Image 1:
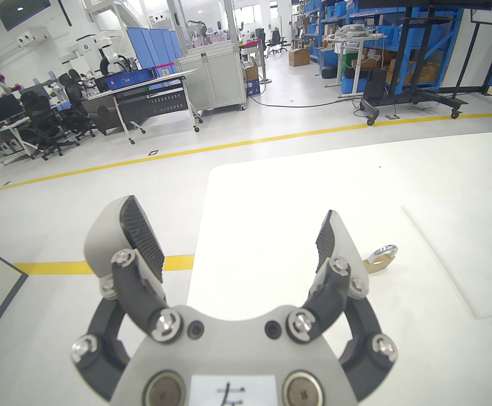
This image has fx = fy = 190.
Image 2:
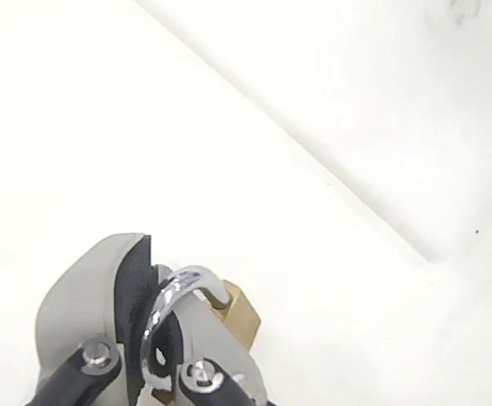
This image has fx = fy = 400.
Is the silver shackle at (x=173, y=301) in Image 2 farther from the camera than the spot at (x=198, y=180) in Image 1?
Nope
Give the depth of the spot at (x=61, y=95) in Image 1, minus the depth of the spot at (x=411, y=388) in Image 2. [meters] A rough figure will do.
3.6 metres
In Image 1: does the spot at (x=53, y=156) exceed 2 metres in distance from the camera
Yep
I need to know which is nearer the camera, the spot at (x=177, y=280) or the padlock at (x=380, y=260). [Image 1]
The padlock at (x=380, y=260)
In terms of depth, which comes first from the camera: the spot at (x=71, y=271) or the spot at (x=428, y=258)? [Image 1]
The spot at (x=428, y=258)
